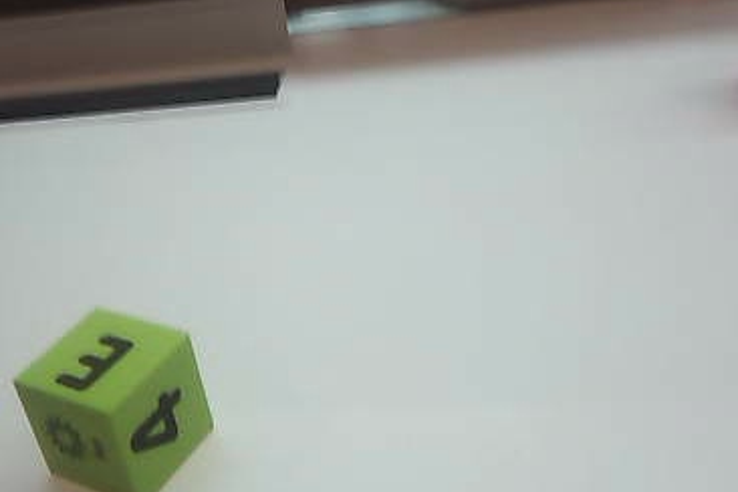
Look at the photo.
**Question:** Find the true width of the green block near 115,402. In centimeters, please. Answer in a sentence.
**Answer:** A grasp on the green block near 115,402 requires a jaw opening of about 8 centimeters.

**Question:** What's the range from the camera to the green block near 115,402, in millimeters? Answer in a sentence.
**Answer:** Measured from the camera, the green block near 115,402 is 337 millimeters away.

